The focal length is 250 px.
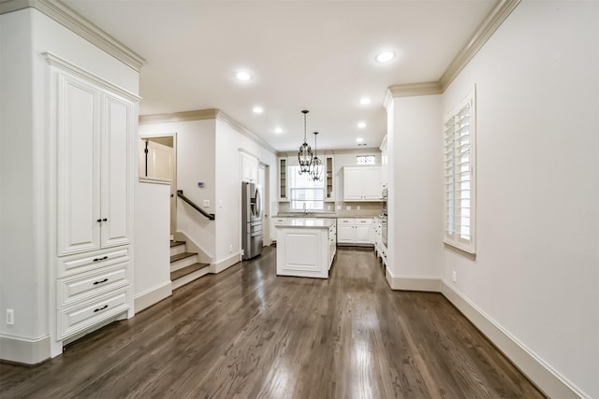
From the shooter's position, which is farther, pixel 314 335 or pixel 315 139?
pixel 315 139

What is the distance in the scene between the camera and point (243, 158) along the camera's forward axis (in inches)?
214

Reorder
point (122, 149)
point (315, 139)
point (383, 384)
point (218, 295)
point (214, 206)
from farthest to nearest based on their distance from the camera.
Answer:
point (315, 139) > point (214, 206) > point (218, 295) > point (122, 149) > point (383, 384)

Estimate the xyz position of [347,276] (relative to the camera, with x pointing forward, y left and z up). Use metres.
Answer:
(4.27, -0.83, -1.31)

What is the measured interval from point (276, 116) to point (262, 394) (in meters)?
4.19

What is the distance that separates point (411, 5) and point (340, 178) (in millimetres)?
5770

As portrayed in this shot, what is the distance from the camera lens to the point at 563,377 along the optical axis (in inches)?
57.2

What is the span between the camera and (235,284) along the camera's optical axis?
3.79m

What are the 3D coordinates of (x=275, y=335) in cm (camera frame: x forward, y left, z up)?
(230, 22, -126)

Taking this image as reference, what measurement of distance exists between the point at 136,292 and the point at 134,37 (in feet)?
8.76

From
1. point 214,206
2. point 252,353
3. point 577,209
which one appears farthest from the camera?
point 214,206

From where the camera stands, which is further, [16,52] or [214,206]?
[214,206]

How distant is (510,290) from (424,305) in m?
1.22

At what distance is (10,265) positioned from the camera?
1933mm

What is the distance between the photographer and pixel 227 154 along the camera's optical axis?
480 centimetres

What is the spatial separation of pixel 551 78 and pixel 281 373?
8.63ft

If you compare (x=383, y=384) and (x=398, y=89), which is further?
(x=398, y=89)

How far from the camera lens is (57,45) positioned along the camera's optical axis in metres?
2.05

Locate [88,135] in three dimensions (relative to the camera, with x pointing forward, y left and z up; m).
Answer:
(2.24, 1.89, 0.57)

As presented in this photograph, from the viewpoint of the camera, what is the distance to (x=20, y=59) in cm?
192

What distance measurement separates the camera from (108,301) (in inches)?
94.4

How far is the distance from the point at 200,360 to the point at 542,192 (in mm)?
2705

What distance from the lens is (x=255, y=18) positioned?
219 cm
